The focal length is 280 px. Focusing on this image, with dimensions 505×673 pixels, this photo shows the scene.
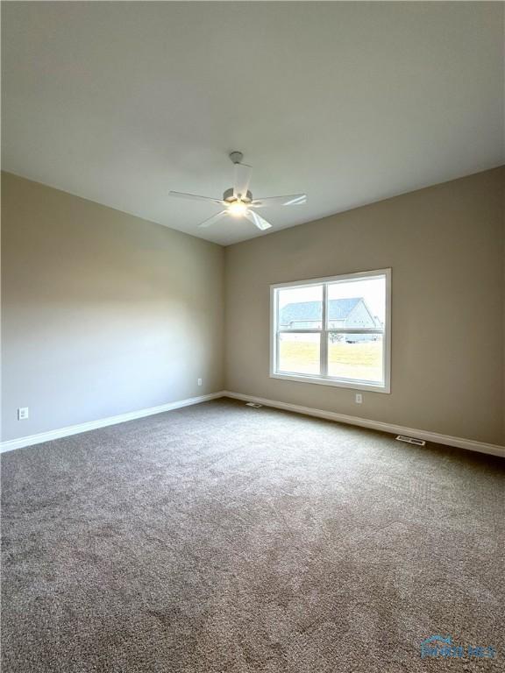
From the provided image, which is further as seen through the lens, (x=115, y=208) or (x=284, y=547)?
(x=115, y=208)

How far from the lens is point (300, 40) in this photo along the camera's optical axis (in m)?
1.64

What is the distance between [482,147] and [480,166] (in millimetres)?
378

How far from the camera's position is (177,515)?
1976mm

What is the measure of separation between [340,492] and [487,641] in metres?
1.12

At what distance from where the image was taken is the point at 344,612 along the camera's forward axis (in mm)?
1293

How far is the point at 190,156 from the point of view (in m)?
2.68

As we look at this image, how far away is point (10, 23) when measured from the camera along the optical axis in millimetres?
1542

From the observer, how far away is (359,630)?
1212mm

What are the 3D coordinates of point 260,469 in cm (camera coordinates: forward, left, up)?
(265, -8, -126)

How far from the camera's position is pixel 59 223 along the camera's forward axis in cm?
338

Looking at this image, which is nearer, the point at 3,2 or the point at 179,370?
the point at 3,2

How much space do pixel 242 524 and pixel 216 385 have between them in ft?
11.8

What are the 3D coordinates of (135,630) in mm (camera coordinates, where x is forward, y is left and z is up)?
(1206, 504, -1266)

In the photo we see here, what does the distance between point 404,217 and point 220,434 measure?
3538mm

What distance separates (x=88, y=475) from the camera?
99.4 inches

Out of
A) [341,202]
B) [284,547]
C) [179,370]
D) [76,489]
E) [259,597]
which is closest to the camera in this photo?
[259,597]

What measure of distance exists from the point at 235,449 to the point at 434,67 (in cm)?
352

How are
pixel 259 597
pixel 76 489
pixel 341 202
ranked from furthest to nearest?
pixel 341 202 → pixel 76 489 → pixel 259 597

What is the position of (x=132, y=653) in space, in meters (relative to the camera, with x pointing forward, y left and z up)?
(1.12, 0.48, -1.27)

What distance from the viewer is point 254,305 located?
5.05m

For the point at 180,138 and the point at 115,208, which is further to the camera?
the point at 115,208

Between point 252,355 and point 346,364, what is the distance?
1707mm
